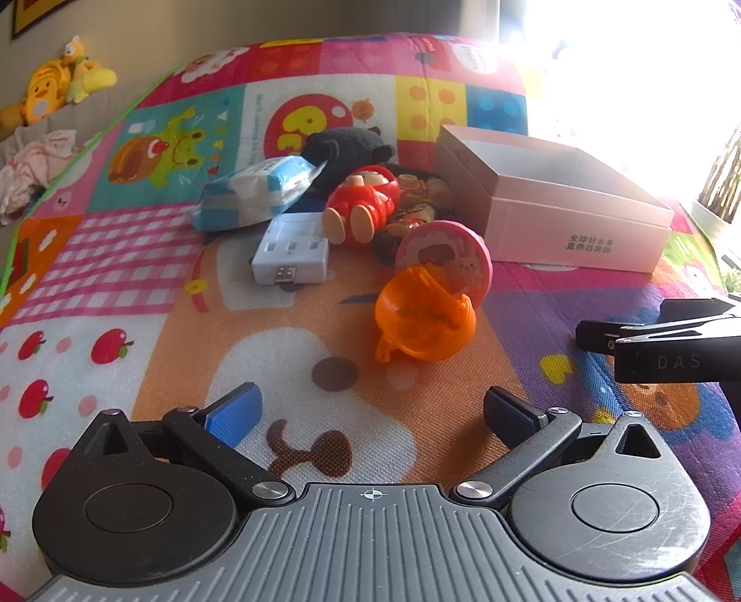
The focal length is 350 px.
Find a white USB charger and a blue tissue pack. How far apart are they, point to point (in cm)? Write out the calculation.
White USB charger: pixel (292, 255), depth: about 21.9 cm
Blue tissue pack: pixel (260, 190), depth: about 23.0 cm
Offset across the image: about 5.8 cm
Depth offset = 23.0 - 21.9 = 1.1 cm
Straight-line distance = sqrt(offset across the image^2 + depth offset^2) = sqrt(5.8^2 + 1.1^2) = 5.9 cm
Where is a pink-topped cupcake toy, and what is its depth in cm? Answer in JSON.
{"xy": [445, 253], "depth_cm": 18.3}
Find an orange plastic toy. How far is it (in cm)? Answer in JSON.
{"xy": [424, 317], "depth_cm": 17.0}
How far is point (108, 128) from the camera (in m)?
0.355
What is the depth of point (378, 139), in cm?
31.9
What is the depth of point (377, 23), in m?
0.936
